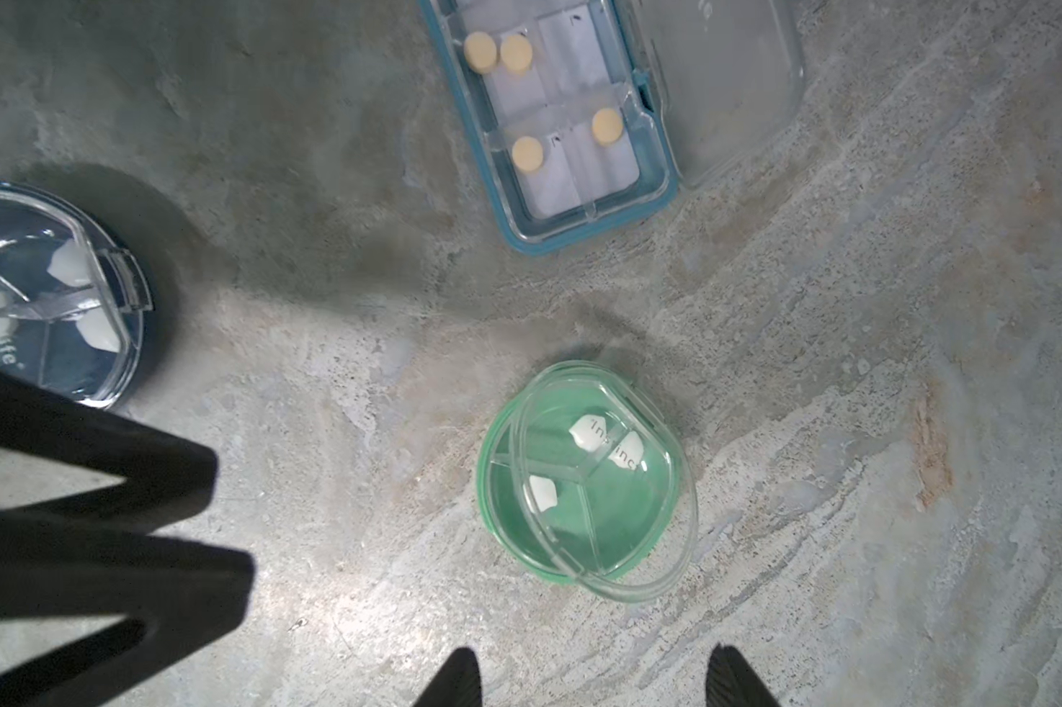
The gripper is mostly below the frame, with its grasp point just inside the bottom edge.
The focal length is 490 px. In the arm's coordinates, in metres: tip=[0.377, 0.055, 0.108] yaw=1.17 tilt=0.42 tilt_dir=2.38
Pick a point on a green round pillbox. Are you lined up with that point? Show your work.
Green round pillbox: pixel (575, 487)
Spot straight below the gripper: (548, 525)
Offset right in the picture ≈ 0.010 m
Offset up in the picture ≈ 0.012 m
Picture right, in the arm's axes = (cos(yaw), sin(yaw)) = (cos(1.17), sin(1.17)) = (0.390, 0.921)
Picture up, in the arm's axes = (-sin(yaw), cos(yaw)) = (-0.921, 0.390)
Move = offset right * picture right + offset up * picture up = 0.010 * (0.390, 0.921) + 0.012 * (-0.921, 0.390) = (-0.007, 0.014) m
New position = tip + move = (0.377, 0.055) + (-0.007, 0.014) = (0.370, 0.069) m
Distance to move = sqrt((-0.007)^2 + 0.014^2) = 0.016 m
Lined up (within 0.02 m)? 0.016 < 0.02, so yes
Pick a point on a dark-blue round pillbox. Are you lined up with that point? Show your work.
Dark-blue round pillbox: pixel (13, 294)
Spot straight below the gripper: (548, 525)
Offset right in the picture ≈ -0.173 m
Offset up in the picture ≈ 0.077 m
Picture right, in the arm's axes = (cos(yaw), sin(yaw)) = (cos(1.17), sin(1.17)) = (0.390, 0.921)
Picture up, in the arm's axes = (-sin(yaw), cos(yaw)) = (-0.921, 0.390)
Move = offset right * picture right + offset up * picture up = -0.173 * (0.390, 0.921) + 0.077 * (-0.921, 0.390) = (-0.138, -0.129) m
New position = tip + move = (0.377, 0.055) + (-0.138, -0.129) = (0.239, -0.074) m
Distance to move = sqrt((-0.138)^2 + (-0.129)^2) = 0.189 m
Lined up (within 0.02 m)? 0.189 >= 0.02, so no
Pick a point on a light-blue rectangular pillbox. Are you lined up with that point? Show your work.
Light-blue rectangular pillbox: pixel (575, 120)
Spot straight below the gripper: (548, 525)
Offset right in the picture ≈ 0.011 m
Offset up in the picture ≈ 0.141 m
Picture right, in the arm's axes = (cos(yaw), sin(yaw)) = (cos(1.17), sin(1.17)) = (0.390, 0.921)
Picture up, in the arm's axes = (-sin(yaw), cos(yaw)) = (-0.921, 0.390)
Move = offset right * picture right + offset up * picture up = 0.011 * (0.390, 0.921) + 0.141 * (-0.921, 0.390) = (-0.126, 0.065) m
New position = tip + move = (0.377, 0.055) + (-0.126, 0.065) = (0.251, 0.120) m
Distance to move = sqrt((-0.126)^2 + 0.065^2) = 0.142 m
Lined up (within 0.02 m)? 0.142 >= 0.02, so no
